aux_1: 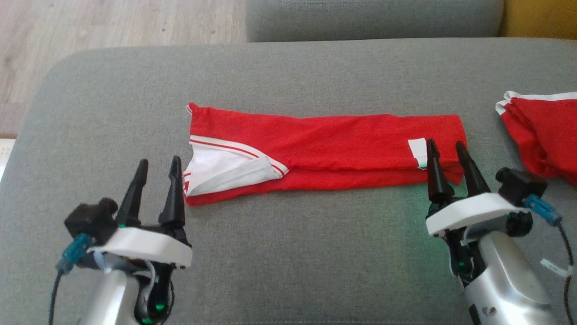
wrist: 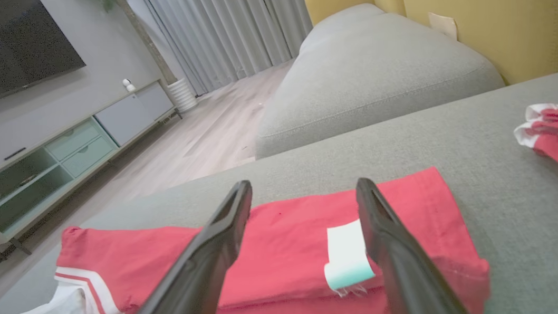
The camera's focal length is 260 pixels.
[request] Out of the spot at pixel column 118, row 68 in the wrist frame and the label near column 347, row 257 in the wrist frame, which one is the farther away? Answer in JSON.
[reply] {"estimate": "spot at pixel column 118, row 68 in the wrist frame"}
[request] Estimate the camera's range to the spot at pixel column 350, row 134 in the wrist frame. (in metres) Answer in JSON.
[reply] {"estimate_m": 0.38}
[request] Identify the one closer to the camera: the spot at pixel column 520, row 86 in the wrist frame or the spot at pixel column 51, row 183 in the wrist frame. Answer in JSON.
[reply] {"estimate": "spot at pixel column 520, row 86 in the wrist frame"}
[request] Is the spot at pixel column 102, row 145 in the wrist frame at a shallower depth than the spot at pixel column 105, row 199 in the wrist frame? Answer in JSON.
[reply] {"estimate": false}
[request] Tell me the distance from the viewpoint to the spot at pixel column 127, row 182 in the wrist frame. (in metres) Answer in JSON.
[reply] {"estimate_m": 1.98}
